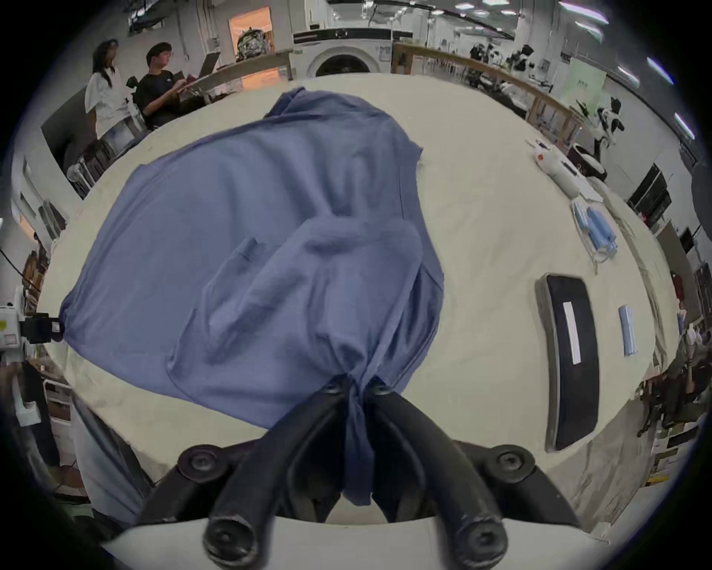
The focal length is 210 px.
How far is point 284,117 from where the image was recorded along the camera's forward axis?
0.28 m

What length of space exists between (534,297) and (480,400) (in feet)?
0.36

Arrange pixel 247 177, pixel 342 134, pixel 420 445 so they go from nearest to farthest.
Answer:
1. pixel 420 445
2. pixel 247 177
3. pixel 342 134

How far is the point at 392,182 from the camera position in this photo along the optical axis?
0.21 m

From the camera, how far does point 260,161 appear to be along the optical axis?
223 millimetres

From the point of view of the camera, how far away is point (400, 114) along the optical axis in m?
0.31

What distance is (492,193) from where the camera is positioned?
211mm

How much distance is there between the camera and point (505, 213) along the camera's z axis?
0.644 feet

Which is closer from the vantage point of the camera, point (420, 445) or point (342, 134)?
point (420, 445)

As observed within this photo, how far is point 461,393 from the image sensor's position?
13.2 centimetres

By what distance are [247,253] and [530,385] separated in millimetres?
270

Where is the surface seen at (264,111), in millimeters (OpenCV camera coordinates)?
(-217, -411, 357)

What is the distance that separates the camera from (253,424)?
120 millimetres

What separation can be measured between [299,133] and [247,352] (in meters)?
0.31

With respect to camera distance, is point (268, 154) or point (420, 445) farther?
point (268, 154)

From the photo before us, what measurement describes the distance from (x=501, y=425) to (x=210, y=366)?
0.763 feet

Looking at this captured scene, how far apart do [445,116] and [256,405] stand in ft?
1.80

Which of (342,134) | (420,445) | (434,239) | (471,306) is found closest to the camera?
(420,445)

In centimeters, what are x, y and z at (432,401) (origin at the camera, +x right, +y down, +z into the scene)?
(5.6, 8.5, 13.3)

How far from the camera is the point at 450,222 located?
0.19 meters

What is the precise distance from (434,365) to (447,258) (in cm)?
9.1

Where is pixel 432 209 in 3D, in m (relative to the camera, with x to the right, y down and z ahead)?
(0.077, -0.076, 0.196)

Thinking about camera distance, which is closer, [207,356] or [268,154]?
[207,356]
